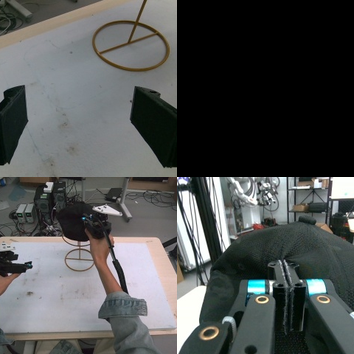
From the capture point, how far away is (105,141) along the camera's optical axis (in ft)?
0.78

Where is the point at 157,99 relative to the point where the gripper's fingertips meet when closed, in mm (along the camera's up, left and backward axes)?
(2, -43, 26)

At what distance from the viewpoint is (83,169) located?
214mm

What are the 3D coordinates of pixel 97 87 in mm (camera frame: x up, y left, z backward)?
(2, -15, -294)

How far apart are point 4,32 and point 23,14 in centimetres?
23.7

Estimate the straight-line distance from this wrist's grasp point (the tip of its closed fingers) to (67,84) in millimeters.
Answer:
181

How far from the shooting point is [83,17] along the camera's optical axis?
428 mm

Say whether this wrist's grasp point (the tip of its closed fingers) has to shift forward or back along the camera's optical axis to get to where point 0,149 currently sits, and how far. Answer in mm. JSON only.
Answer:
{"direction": "back", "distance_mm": 48}

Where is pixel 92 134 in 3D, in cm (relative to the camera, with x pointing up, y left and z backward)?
(-6.9, -0.5, -24.3)

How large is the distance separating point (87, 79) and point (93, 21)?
0.602ft

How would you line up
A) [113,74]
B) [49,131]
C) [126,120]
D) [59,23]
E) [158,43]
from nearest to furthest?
[49,131], [126,120], [113,74], [158,43], [59,23]

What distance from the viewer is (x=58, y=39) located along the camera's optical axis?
36.0 cm

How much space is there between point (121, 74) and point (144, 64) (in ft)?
0.18

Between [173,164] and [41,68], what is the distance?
0.28m

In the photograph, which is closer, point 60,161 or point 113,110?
point 60,161

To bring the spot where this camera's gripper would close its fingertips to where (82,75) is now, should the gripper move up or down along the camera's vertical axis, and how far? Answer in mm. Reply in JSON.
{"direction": "up", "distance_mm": 32}

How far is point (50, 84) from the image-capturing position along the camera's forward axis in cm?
28.8

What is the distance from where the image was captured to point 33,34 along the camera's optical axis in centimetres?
37.8

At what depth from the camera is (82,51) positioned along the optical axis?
13.53 inches

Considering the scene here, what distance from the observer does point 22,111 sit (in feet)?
0.29

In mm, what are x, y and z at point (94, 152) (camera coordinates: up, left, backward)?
(-90, -7, -229)

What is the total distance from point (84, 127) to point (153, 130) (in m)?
0.17

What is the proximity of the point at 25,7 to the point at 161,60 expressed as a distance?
63.58 inches

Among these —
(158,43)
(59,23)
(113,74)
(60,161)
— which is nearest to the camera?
(60,161)

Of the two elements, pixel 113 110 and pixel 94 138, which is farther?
pixel 113 110

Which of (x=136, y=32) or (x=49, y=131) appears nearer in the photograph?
(x=49, y=131)

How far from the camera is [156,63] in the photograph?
1.107 ft
